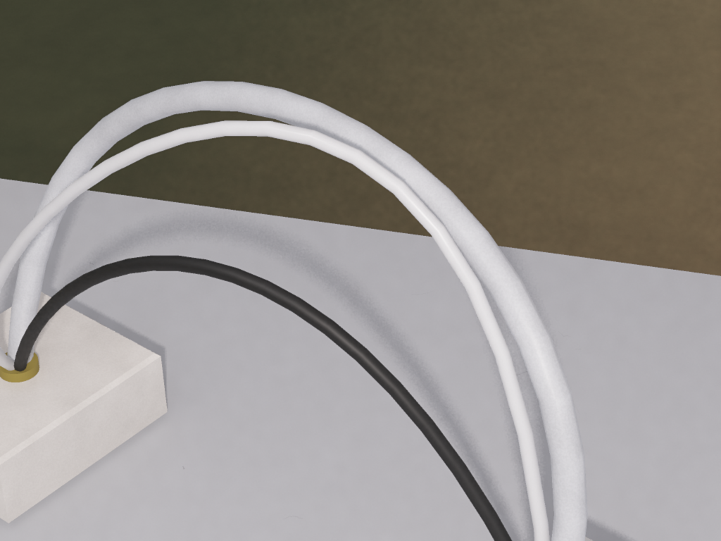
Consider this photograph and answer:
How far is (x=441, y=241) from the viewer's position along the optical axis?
2.317ft

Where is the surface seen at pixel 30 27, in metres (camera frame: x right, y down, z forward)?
(-0.489, -0.360, 2.987)

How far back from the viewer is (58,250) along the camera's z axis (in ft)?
3.56

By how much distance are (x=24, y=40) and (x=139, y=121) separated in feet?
7.05

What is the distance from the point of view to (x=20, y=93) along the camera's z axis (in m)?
2.83

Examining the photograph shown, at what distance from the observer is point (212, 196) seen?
2594 mm

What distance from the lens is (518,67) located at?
9.314 ft

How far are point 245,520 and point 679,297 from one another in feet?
0.88

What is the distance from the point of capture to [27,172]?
104.62 inches

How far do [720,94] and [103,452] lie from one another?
6.386ft

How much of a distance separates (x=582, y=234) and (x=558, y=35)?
0.51 meters

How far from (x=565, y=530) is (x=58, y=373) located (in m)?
0.31

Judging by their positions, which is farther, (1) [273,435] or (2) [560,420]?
(1) [273,435]

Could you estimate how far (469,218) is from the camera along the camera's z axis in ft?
2.37

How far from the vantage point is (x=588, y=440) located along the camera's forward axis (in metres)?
0.94

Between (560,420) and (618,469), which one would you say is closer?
(560,420)

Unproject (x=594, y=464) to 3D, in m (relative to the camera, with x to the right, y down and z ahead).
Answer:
(0.108, 0.089, 0.927)

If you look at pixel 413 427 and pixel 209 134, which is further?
pixel 413 427

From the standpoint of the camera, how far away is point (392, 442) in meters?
0.94

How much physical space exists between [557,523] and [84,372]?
11.58 inches

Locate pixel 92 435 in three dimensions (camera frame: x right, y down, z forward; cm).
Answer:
(-12.4, 7.6, 93.0)
